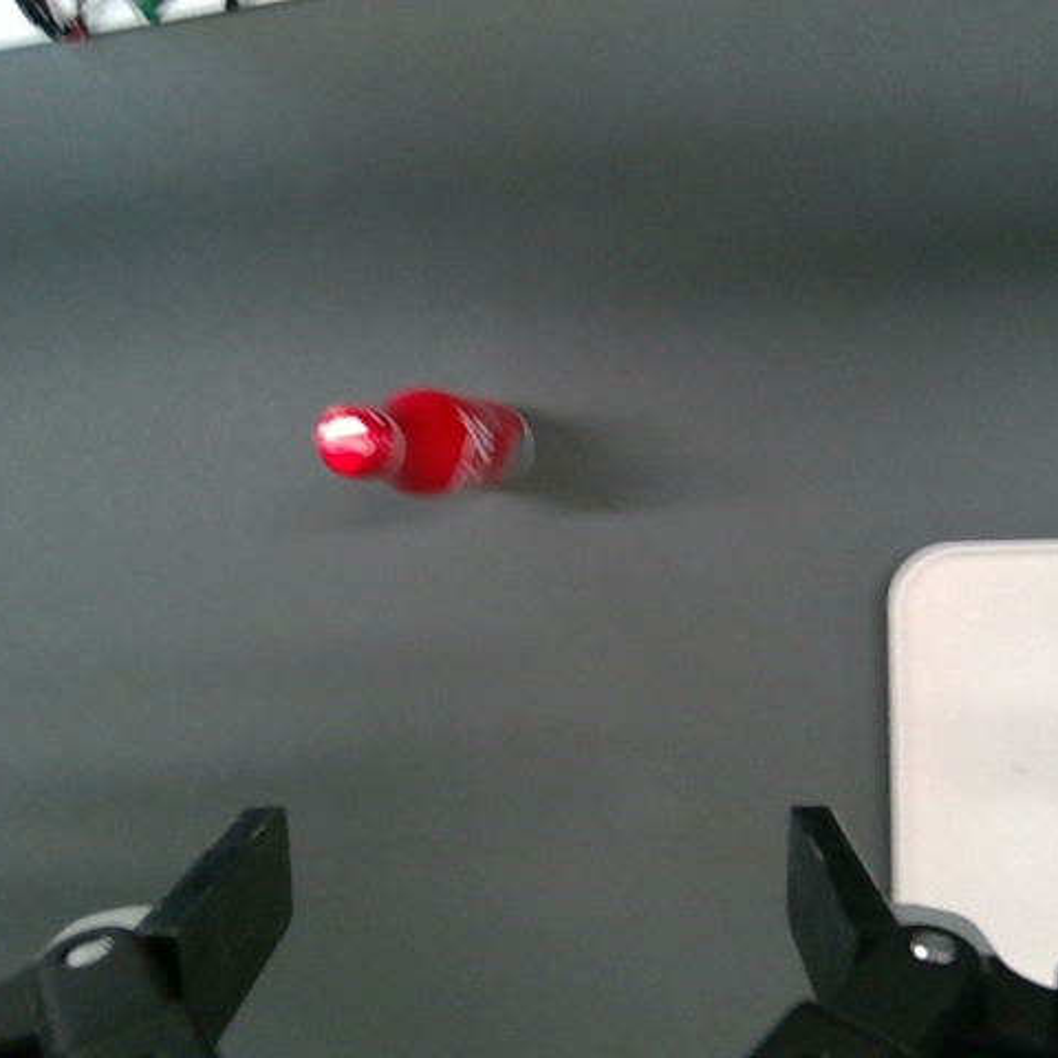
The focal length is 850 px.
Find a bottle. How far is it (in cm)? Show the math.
Location: (433, 441)
Edge pixels: (423, 389), (423, 494)
Apparent size = 494 − 389 = 105 px
Actual size ≈ 4.8 cm
Depth = focal length × actual size ÷ apparent size = 850 × 4.8 ÷ 105 = 38.9 cm
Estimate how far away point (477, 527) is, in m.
0.516
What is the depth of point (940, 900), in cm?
48.2
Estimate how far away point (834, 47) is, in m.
0.459
